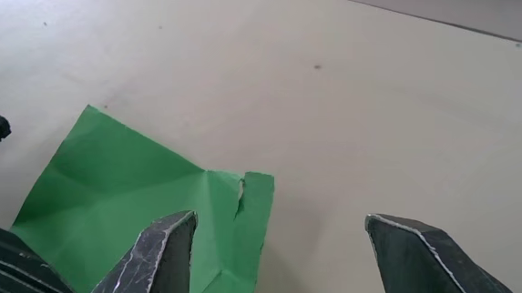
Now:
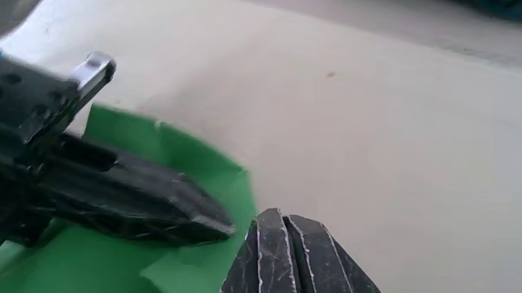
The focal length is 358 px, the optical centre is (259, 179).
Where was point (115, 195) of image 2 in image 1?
moved
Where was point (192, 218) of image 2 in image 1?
moved
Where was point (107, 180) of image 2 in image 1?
moved
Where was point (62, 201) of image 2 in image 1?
moved
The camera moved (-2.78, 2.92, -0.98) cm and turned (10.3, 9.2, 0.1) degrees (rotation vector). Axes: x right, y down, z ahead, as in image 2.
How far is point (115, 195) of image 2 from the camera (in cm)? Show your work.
Same point in image 1: it moved, so can't triangulate
Depth ≈ 12.5 cm
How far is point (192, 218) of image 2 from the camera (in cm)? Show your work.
Same point in image 1: it moved, so can't triangulate
Depth ≈ 12.5 cm
